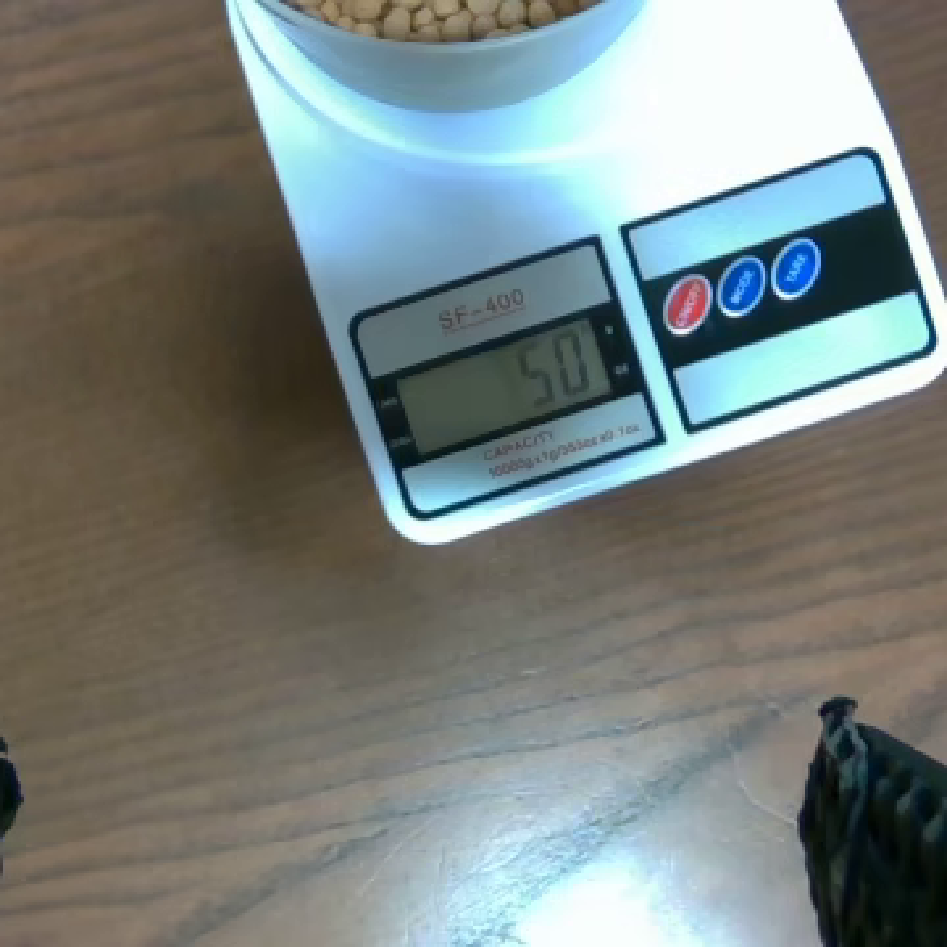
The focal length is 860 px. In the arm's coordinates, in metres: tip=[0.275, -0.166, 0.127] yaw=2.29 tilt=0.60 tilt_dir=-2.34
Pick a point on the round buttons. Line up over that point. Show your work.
Round buttons: at (740, 280)
Spot straight below the gripper: (434, 673)
Offset right in the picture ~ 0.078 m
Offset up in the picture ~ 0.099 m
Picture right, in the arm's axes = (cos(yaw), sin(yaw)) = (cos(2.29), sin(2.29)) = (-0.659, 0.752)
Picture up, in the arm's axes = (-sin(yaw), cos(yaw)) = (-0.752, -0.659)
Move = offset right * picture right + offset up * picture up = 0.078 * (-0.659, 0.752) + 0.099 * (-0.752, -0.659) = (-0.126, -0.007) m
New position = tip + move = (0.275, -0.166) + (-0.126, -0.007) = (0.149, -0.173) m
Distance to move = sqrt((-0.126)**2 + (-0.007)**2) = 0.126 m
Lined up to begin with (within 0.02 m)? 0.126 >= 0.02, so no
